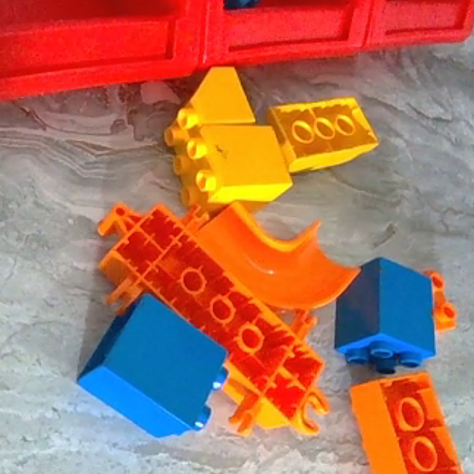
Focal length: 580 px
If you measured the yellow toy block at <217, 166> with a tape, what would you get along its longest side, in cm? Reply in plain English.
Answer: Maybe 4.9 cm.
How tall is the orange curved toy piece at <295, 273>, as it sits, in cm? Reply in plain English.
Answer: It stands 1.7 cm high.
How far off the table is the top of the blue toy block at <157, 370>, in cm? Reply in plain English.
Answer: It reaches 3.2 cm.
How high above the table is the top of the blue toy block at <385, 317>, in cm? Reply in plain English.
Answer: Its top is 3.2 cm up.
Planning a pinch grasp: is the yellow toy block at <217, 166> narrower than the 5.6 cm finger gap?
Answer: yes
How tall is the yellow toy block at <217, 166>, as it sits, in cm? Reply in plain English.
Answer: It's 3.1 cm tall.
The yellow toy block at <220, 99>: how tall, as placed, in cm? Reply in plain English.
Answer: It's 3.2 cm tall.
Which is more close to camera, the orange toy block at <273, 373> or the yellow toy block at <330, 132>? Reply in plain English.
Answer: That's the orange toy block.
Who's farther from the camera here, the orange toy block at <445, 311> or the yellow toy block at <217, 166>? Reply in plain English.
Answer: The orange toy block, by depth.
